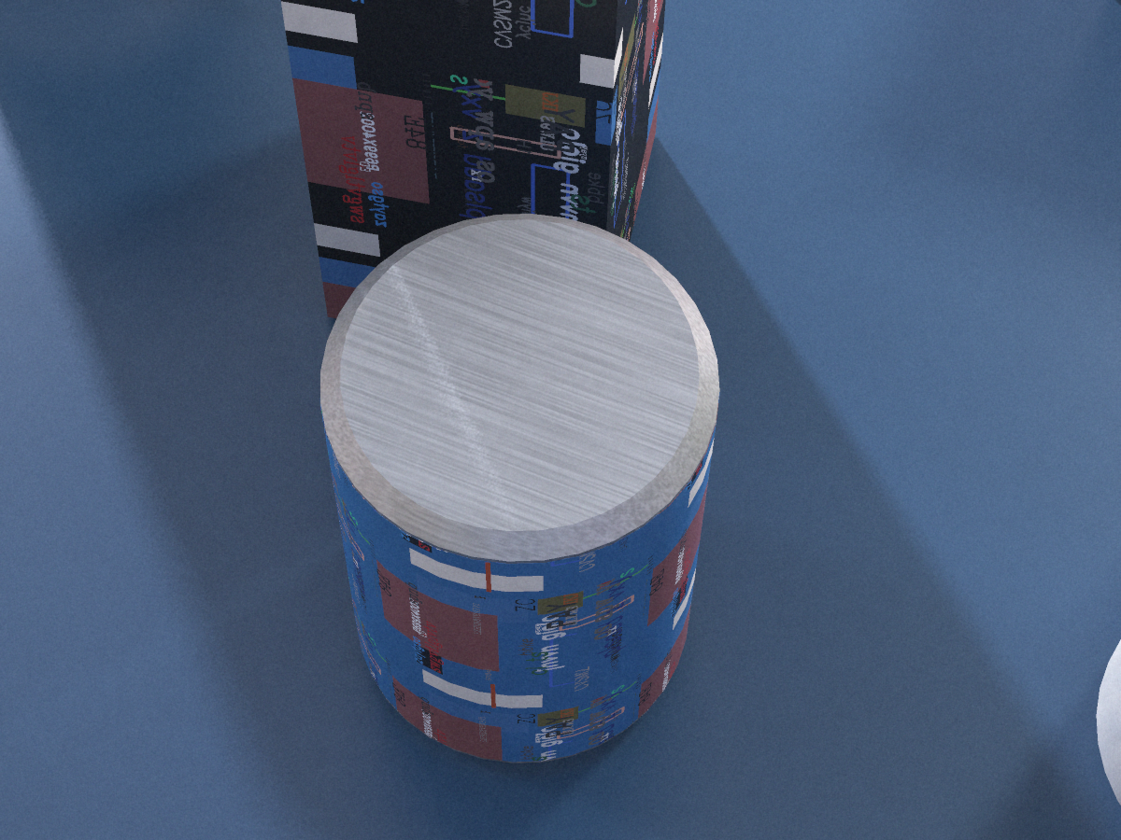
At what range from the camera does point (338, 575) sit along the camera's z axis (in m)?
0.540

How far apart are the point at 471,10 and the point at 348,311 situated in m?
0.063

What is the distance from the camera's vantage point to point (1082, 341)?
0.571 metres

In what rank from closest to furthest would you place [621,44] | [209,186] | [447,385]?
[447,385]
[621,44]
[209,186]

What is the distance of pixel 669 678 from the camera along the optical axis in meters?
0.521

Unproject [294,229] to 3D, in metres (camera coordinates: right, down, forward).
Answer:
(-0.065, -0.047, 0.584)

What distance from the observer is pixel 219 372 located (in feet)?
1.852

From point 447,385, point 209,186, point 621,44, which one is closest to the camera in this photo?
point 447,385

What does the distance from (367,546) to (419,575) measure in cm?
1.5

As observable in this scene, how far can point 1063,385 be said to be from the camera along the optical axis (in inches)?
22.25

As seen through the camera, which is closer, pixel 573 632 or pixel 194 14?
pixel 573 632

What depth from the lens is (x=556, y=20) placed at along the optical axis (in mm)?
453

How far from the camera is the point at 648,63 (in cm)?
53.9

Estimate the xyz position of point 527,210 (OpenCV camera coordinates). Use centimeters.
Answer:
(-0.7, -4.5, 51.3)

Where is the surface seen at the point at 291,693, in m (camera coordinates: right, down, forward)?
(-0.059, 0.060, 0.526)

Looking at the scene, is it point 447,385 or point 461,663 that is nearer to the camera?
point 447,385

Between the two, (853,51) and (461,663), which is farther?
(853,51)

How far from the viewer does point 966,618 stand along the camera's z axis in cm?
53.6

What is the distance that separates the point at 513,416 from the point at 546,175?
3.25 inches

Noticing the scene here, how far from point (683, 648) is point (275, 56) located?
19.1 cm

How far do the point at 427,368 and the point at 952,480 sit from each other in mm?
163

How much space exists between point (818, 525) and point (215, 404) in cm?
14.3

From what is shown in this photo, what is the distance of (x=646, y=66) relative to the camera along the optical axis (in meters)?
0.536
